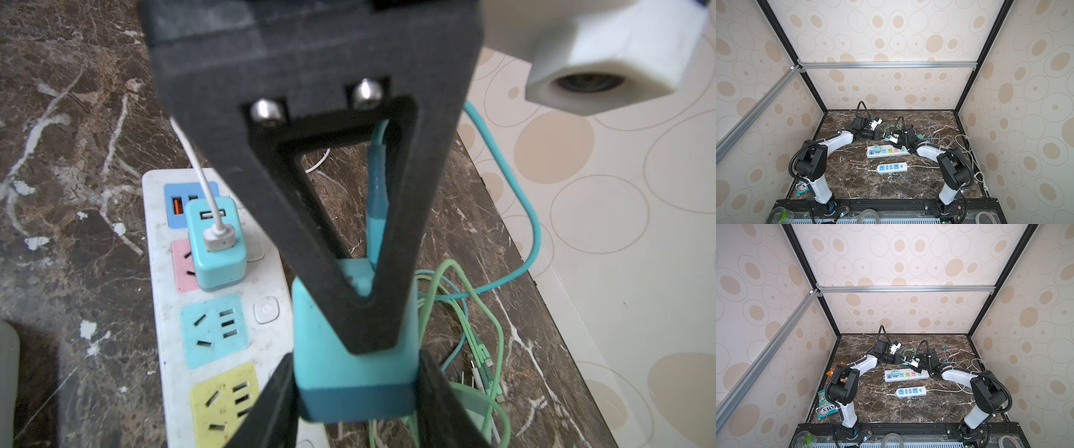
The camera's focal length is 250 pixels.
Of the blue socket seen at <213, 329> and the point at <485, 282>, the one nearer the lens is the blue socket seen at <213, 329>.
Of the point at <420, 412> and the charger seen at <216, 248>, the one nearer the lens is the point at <420, 412>.
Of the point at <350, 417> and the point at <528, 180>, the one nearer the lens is the point at <350, 417>.
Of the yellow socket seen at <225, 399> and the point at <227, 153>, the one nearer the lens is the point at <227, 153>.
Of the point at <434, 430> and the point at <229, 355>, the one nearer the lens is the point at <434, 430>.
